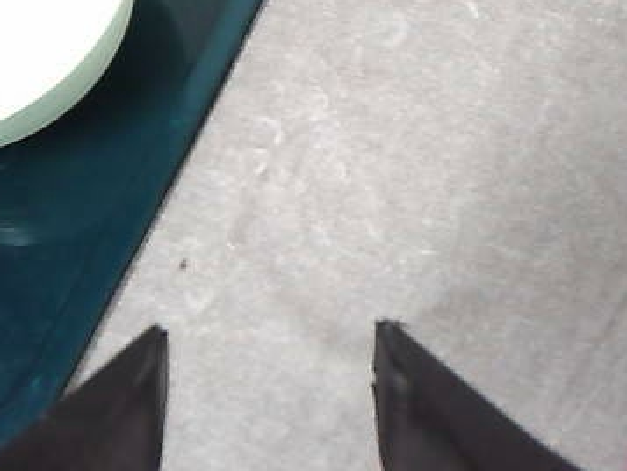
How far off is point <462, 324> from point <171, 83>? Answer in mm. Roughly 134 millimetres.
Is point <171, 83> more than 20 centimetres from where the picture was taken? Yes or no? Yes.
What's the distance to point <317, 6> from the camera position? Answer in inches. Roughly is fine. Roughly 12 inches.
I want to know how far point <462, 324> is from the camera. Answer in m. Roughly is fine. Roughly 0.27 metres.
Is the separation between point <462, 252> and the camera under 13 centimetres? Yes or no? No.
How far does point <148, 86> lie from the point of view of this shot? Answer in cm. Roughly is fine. Roughly 29 centimetres.
